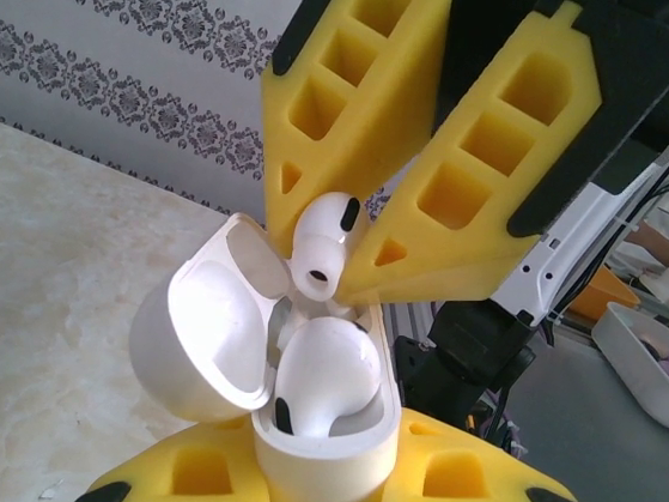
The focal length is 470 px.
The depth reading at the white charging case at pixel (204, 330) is 6 cm.
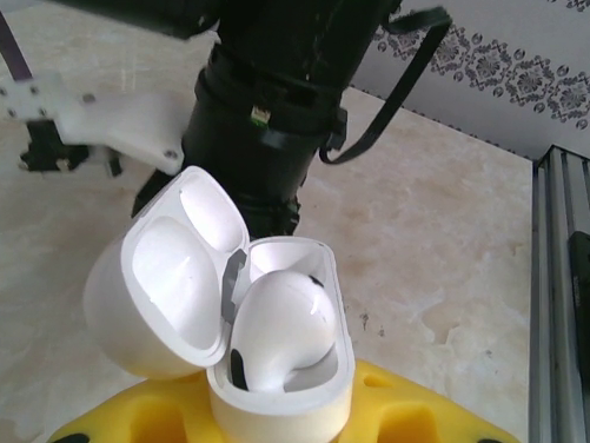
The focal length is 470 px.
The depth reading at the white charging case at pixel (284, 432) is 6 cm.
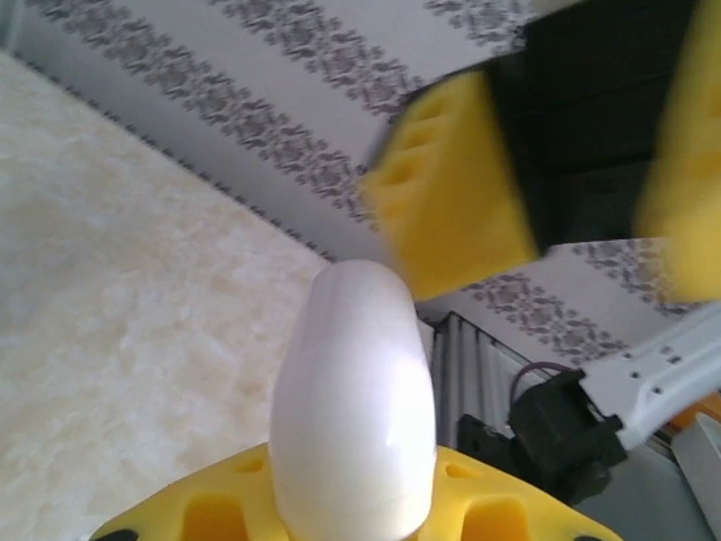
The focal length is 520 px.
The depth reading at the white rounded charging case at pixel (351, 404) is 6 cm.
